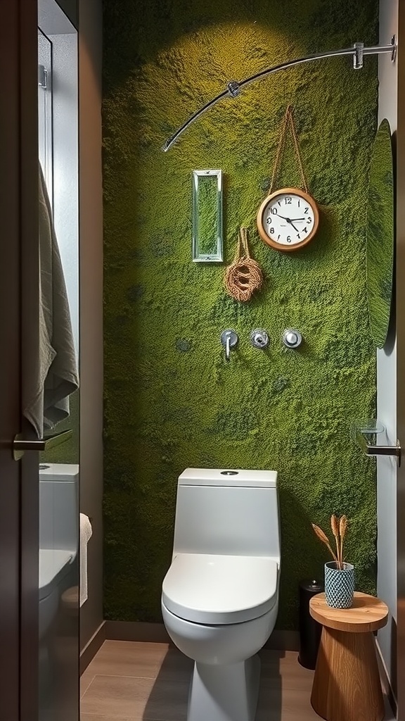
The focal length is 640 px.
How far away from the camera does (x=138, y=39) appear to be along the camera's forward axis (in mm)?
2703

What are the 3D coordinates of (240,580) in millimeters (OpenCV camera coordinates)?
(129, 752, 2180)

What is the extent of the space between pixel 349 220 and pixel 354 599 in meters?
1.46

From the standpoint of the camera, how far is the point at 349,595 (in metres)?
2.21

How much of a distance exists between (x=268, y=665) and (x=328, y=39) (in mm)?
2517

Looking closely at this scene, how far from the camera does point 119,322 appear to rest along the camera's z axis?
277cm

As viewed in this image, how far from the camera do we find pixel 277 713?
2.18 m

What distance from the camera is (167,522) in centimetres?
273

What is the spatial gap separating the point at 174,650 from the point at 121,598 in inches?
12.3

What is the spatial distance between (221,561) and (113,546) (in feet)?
2.02

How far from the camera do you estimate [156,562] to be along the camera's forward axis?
2.74m

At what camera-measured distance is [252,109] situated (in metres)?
2.65

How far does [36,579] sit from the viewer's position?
4.13ft

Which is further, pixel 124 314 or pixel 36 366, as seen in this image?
pixel 124 314

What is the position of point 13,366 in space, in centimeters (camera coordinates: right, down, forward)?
(-34, 1, 116)

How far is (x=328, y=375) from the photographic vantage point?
2623 millimetres

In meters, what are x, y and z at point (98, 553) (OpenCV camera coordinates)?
(-0.44, 0.83, 2.72)

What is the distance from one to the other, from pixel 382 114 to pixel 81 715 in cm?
245

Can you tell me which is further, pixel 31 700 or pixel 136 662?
pixel 136 662

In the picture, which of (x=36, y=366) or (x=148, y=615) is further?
(x=148, y=615)

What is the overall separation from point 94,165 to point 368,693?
2.22 m
